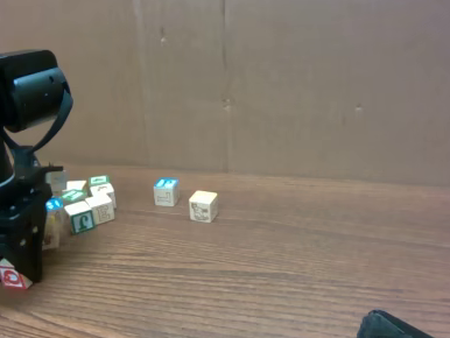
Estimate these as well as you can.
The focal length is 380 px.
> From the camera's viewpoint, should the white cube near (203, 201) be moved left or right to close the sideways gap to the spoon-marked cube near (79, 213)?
left
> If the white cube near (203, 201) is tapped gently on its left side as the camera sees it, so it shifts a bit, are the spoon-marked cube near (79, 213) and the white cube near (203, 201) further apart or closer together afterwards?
further apart
